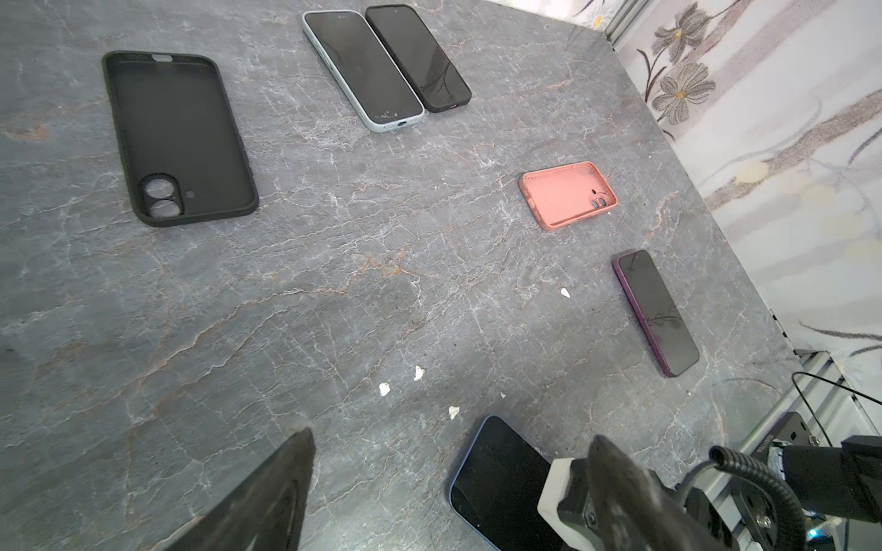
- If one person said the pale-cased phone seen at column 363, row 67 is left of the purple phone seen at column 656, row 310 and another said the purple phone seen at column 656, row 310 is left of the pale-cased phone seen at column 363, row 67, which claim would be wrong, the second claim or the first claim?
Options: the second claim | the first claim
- the second claim
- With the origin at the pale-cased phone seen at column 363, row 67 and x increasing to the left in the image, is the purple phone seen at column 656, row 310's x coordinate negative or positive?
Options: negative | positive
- negative
